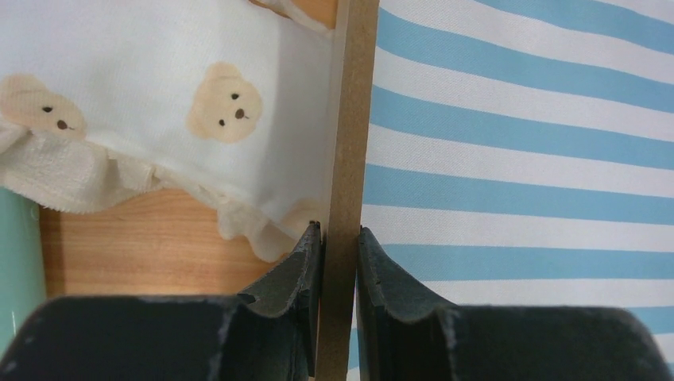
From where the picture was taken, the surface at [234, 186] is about 7.7 in away.
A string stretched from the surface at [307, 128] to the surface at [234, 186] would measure 2.1 in.
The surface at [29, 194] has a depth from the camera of 6.7 in.
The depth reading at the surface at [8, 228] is 6.8 in.
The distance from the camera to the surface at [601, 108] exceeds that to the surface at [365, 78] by 3.8 in.
